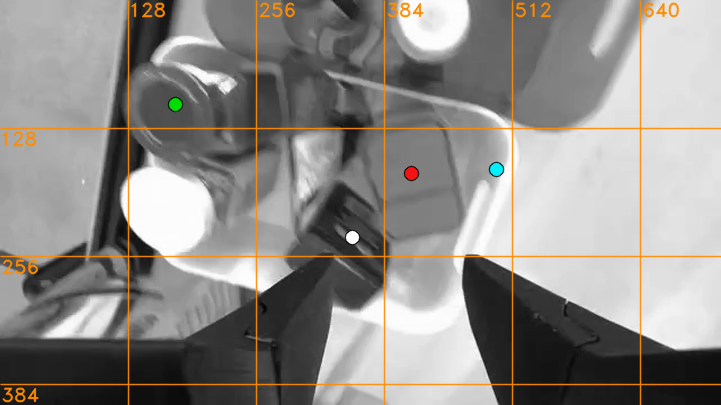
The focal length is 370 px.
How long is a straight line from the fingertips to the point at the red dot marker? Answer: 86 millimetres
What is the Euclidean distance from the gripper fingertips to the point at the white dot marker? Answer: 116 millimetres
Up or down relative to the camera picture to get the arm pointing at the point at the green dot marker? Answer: Up
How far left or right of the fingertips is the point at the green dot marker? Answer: Left by 95 millimetres
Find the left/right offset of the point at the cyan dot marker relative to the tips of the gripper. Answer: Right by 61 millimetres
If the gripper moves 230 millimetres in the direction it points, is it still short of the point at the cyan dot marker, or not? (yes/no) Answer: No
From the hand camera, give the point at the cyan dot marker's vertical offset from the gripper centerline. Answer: Up by 7 millimetres
